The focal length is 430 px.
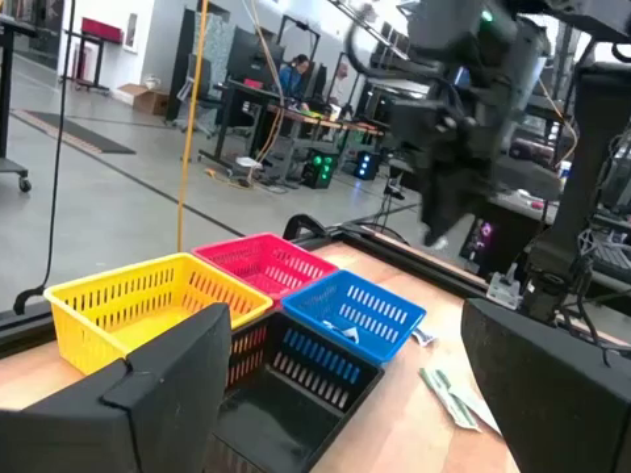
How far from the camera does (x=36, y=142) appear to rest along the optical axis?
3.240m

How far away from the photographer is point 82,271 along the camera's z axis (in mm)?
1791

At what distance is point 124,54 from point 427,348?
516.7 centimetres

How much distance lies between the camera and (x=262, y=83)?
3.685m

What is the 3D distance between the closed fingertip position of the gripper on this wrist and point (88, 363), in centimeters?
25.9

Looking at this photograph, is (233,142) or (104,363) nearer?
(104,363)

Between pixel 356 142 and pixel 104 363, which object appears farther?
pixel 356 142

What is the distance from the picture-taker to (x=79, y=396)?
0.060 meters

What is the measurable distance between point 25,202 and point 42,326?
2.367 meters

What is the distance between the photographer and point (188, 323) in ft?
0.294

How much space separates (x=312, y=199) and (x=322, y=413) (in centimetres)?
372.8

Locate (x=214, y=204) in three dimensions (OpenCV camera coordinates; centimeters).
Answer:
(-73.7, -23.5, 310.5)

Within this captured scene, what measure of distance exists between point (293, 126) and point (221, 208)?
133.6cm

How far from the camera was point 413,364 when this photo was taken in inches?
18.87

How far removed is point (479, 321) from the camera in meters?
0.098

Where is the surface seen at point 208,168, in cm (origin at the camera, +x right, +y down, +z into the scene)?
(-99.7, -62.8, 394.1)

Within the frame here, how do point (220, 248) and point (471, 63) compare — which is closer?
point (471, 63)

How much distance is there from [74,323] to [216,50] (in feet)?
11.935

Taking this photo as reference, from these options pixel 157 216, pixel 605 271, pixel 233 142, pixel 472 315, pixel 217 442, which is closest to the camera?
pixel 472 315

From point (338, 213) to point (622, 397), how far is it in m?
3.823

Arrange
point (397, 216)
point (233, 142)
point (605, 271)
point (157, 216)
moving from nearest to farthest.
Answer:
point (605, 271)
point (157, 216)
point (397, 216)
point (233, 142)

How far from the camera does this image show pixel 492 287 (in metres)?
0.752

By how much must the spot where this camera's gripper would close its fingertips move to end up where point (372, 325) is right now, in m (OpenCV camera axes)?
(0.059, 0.084, 0.391)

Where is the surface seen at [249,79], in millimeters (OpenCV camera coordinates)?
(-565, -1330, 3604)

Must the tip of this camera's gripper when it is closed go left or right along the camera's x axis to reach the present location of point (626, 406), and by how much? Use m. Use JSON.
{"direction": "right", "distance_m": 0.036}

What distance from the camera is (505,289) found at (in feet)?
2.501

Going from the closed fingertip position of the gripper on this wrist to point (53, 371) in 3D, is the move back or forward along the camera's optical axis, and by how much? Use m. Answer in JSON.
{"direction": "forward", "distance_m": 0.192}
